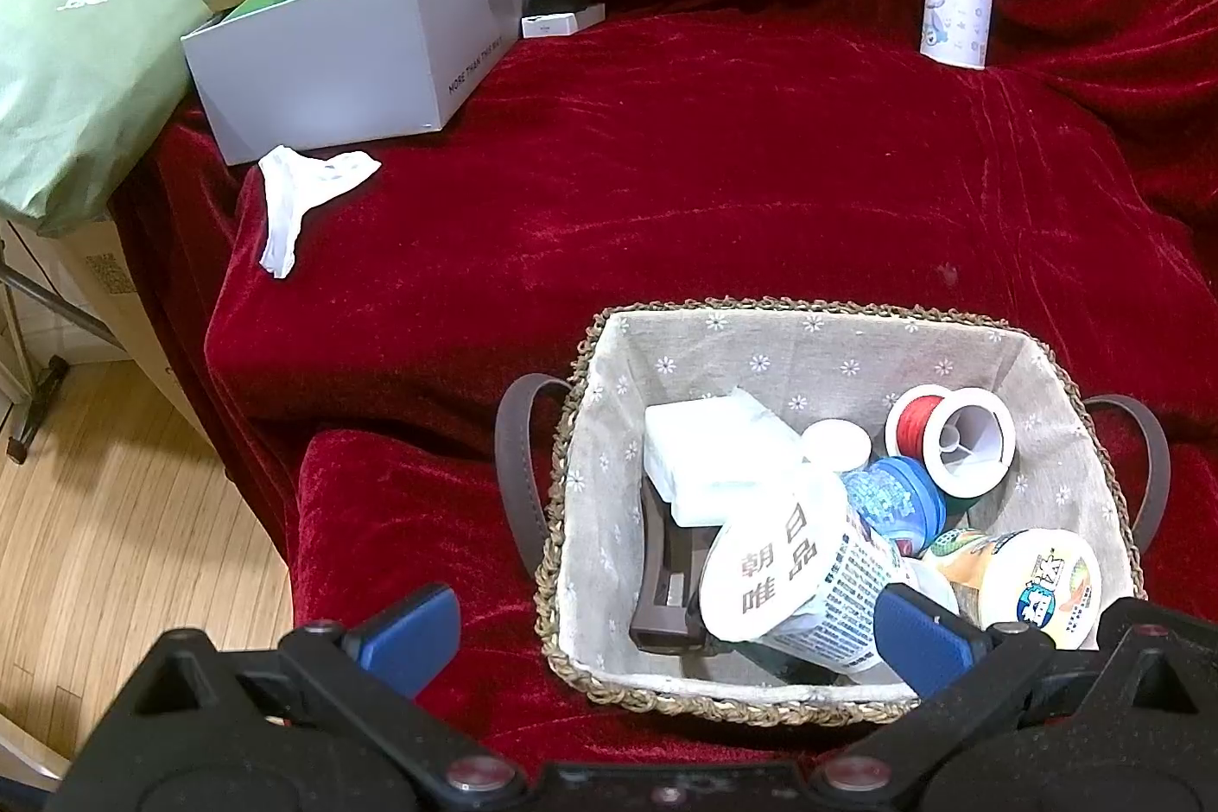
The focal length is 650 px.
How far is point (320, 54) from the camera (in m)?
0.324
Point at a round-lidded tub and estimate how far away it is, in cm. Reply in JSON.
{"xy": [1042, 579], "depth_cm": 21.8}
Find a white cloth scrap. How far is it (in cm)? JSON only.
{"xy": [298, 186], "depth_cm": 34.6}
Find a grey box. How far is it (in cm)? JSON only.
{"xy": [345, 52], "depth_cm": 32.6}
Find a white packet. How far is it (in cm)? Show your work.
Position in the image: (707, 445)
Opposite edges: (655, 488), (763, 406)
Apparent span = √((763 − 655)² + (488 − 406)²) = 136 px
Actual span ≈ 6.1 cm
Depth = focal length × actual span / apparent span = 650 × 6.1 / 136 = 29.2 cm
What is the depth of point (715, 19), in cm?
52.7
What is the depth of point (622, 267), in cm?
32.5
